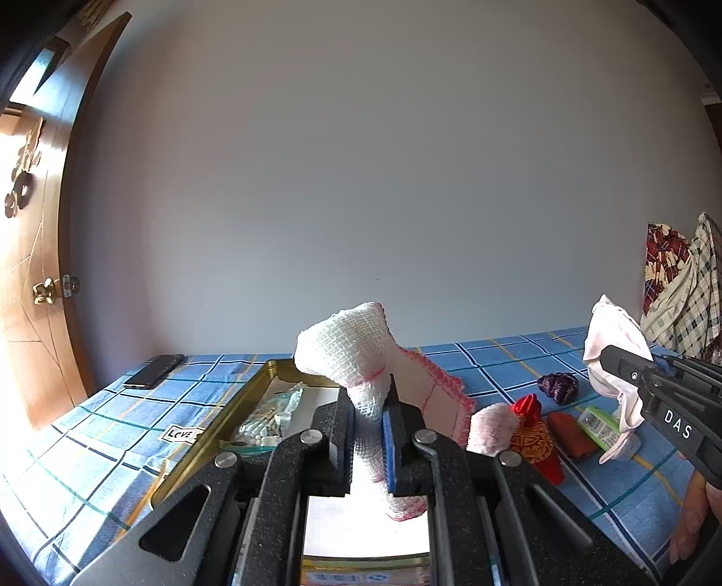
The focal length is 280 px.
**Pixel <293, 454> is how far from the camera? Round it.**
~0.07m.

**What's the camera's distance to pixel <451, 256>? Round it.**
~0.53m.

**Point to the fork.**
I can't see the fork here.

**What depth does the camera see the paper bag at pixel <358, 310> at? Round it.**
I don't see a paper bag.

**Find the gold tray and give the pixel.**
<217, 419>

